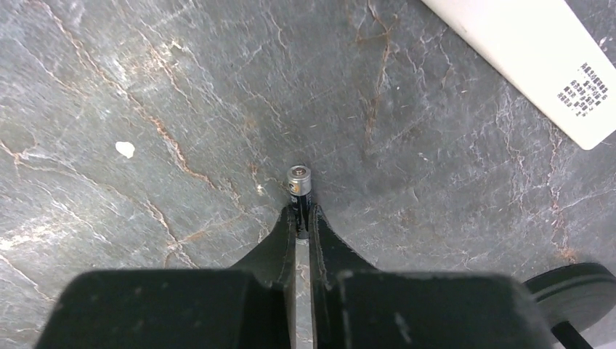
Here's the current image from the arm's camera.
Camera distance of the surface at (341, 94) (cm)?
12.0
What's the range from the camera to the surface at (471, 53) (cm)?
12.0
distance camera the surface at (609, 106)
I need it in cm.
14.1
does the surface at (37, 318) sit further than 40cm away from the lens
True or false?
false
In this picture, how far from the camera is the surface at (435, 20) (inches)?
4.3
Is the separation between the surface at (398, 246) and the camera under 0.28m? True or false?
true
